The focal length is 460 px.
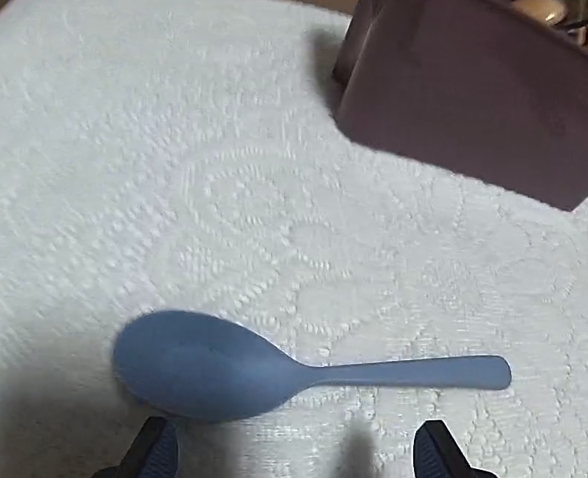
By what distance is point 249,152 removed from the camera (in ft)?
0.70

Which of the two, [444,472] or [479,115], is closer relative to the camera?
[444,472]

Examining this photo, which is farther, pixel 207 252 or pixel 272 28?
pixel 272 28

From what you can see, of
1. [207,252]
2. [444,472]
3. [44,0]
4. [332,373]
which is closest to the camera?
[444,472]

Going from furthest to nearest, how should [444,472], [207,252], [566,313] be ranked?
[566,313] > [207,252] > [444,472]

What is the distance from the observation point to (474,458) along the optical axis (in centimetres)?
15.3

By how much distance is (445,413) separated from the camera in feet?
0.53

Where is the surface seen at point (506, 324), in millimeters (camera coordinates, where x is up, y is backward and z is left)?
(-38, -197, -101)

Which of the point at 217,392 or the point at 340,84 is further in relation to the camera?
the point at 340,84

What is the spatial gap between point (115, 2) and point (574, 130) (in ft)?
1.00

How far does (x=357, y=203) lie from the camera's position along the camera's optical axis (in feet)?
0.70

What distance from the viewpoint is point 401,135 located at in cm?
23.3

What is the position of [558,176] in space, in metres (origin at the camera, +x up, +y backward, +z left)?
(0.043, -0.246, -0.162)

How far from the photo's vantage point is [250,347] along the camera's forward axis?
149 millimetres

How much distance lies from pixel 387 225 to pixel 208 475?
0.14 metres

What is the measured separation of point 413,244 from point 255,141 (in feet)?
0.30

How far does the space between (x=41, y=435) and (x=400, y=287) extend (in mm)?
151

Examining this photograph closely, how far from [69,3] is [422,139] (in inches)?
10.05

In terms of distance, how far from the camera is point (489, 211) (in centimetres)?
24.1

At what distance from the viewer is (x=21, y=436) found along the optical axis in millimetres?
117

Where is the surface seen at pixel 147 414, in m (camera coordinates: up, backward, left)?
(-0.056, -0.134, 0.048)

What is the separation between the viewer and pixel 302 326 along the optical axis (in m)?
0.17
